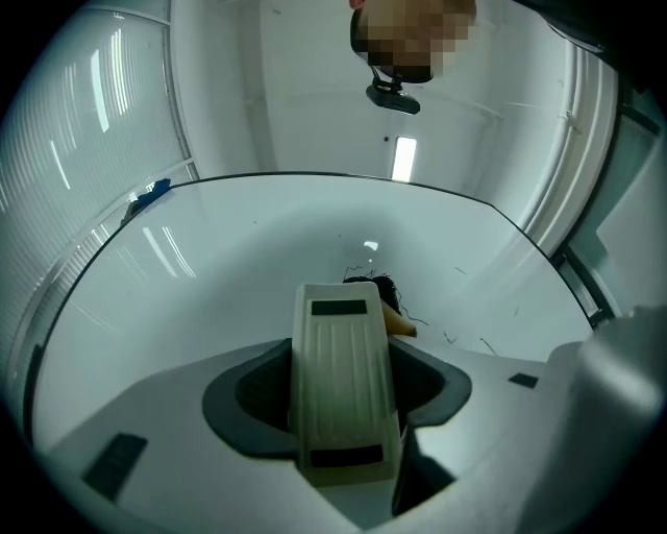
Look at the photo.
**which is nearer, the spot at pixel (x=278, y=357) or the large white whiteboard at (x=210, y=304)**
Of the spot at pixel (x=278, y=357) and the large white whiteboard at (x=210, y=304), the lower depth value goes to the spot at pixel (x=278, y=357).

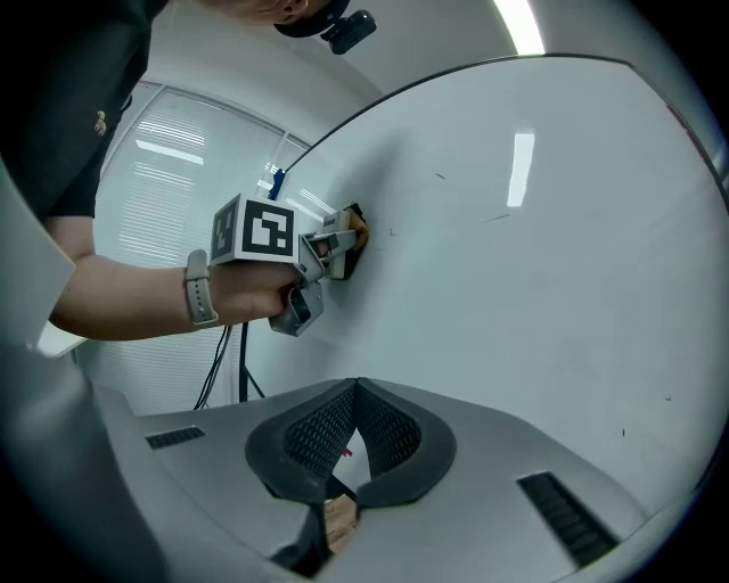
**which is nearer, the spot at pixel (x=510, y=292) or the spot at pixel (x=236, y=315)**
Of the spot at pixel (x=510, y=292) and the spot at pixel (x=236, y=315), the lower depth value goes to the spot at pixel (x=510, y=292).

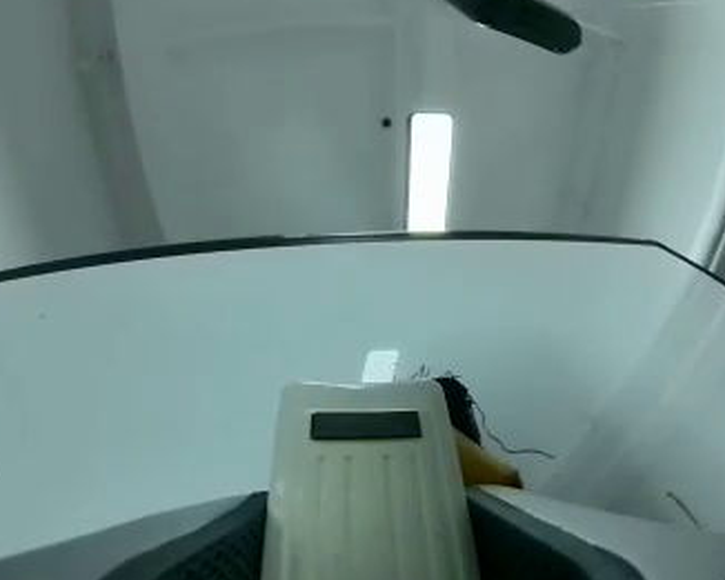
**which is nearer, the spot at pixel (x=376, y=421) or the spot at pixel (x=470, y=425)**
Of the spot at pixel (x=376, y=421) and the spot at pixel (x=470, y=425), the lower depth value goes to the spot at pixel (x=376, y=421).

